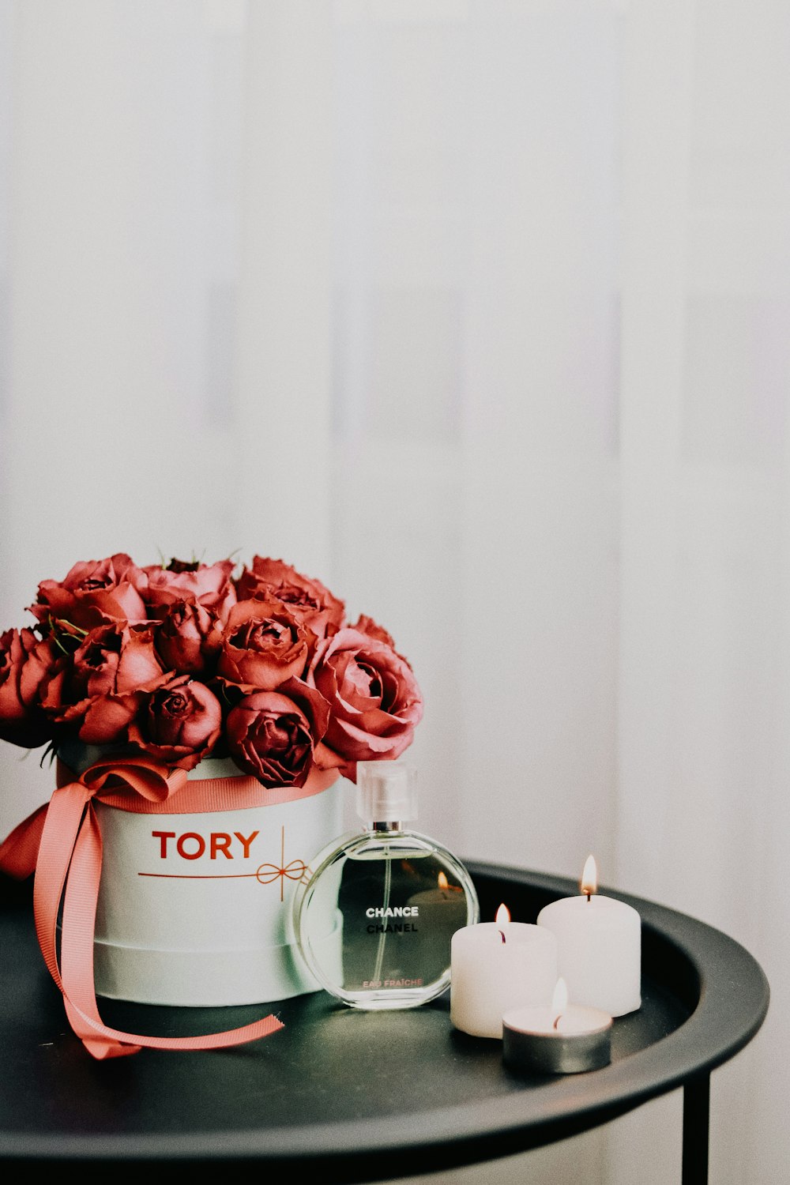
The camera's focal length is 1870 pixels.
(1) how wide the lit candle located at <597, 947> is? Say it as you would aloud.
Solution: thirty-five millimetres
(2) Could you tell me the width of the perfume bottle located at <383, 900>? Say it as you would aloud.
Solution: seventy-two millimetres
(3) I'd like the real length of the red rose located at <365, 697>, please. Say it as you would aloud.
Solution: fifty-three millimetres
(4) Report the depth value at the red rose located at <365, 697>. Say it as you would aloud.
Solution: seven hundred thirty-eight millimetres
